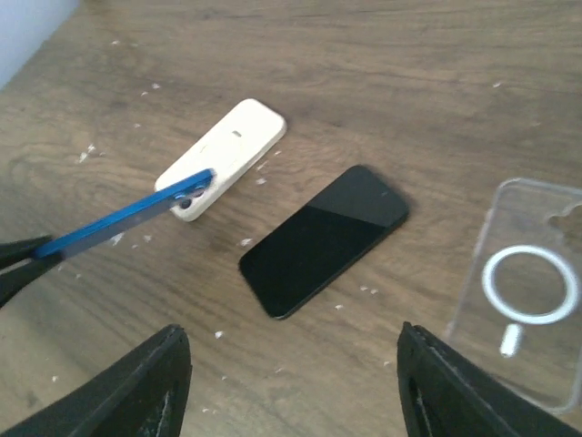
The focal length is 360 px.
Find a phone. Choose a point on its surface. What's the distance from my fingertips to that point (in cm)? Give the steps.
Where the fingertips would meet: pixel (295, 346), depth ≈ 9.5 cm
Phone: pixel (294, 263), depth ≈ 30.2 cm
Forward = object depth - fingertip depth = 30.2 - 9.5 = 20.7 cm
Right of the fingertips ≈ 0.3 cm
Down from the fingertips ≈ 0.4 cm
Total distance = √(forward² + right² + down²) = √(20.7² + 0.3² + 0.4²) = 20.7 cm
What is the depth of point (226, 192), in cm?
37.1
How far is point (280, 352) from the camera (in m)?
0.279
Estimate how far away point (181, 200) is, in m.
0.282
